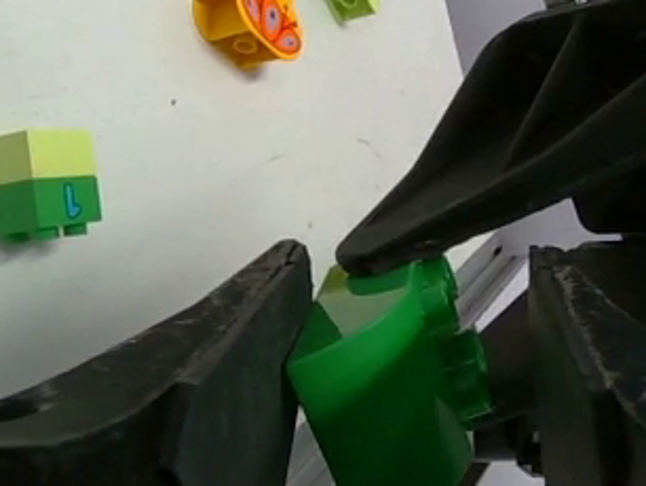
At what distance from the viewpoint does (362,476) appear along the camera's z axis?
130 millimetres

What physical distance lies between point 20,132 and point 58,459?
0.299m

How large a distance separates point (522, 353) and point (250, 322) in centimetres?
7.4

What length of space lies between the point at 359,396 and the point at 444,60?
0.682 metres

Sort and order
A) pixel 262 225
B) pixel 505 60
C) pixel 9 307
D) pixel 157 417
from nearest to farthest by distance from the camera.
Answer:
pixel 157 417
pixel 505 60
pixel 9 307
pixel 262 225

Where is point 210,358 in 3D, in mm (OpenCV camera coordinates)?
(-12, 12, 96)

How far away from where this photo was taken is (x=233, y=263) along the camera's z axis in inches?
18.91

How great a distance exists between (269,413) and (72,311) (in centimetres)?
28.2

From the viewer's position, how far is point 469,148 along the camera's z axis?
0.174 metres

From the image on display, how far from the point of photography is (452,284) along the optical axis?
152mm

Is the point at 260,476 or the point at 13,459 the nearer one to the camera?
the point at 13,459

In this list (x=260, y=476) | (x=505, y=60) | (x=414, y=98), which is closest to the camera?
(x=260, y=476)

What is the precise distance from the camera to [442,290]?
14.4cm

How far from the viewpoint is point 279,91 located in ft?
1.758

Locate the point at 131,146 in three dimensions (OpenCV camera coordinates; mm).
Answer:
(-92, -48, 423)

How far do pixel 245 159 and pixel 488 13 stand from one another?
0.441m

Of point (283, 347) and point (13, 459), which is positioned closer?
point (13, 459)

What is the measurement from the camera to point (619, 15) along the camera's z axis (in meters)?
0.167

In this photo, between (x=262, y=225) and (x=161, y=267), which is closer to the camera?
(x=161, y=267)

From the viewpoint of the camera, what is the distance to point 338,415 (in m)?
0.128

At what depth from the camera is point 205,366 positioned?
0.094 meters

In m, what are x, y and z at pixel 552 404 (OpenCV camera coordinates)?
(0.033, 0.023, 0.117)

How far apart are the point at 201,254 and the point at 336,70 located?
0.206m
